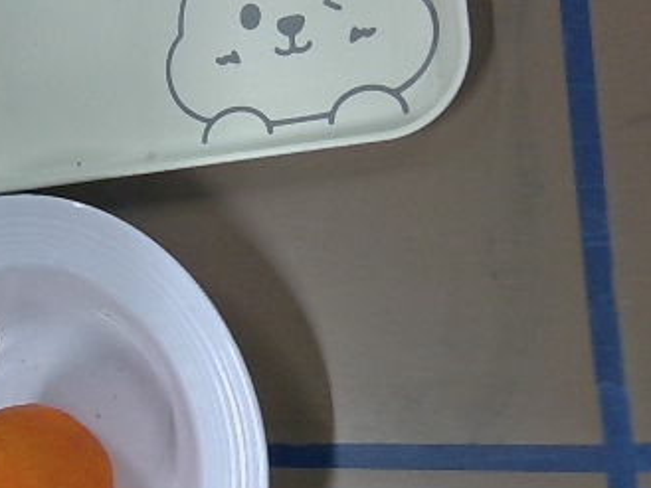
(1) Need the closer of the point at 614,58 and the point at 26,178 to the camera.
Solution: The point at 614,58
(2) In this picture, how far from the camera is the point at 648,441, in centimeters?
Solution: 33.6cm
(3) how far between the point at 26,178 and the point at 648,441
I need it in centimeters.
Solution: 28.0cm
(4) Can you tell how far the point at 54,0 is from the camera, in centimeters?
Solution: 41.0cm
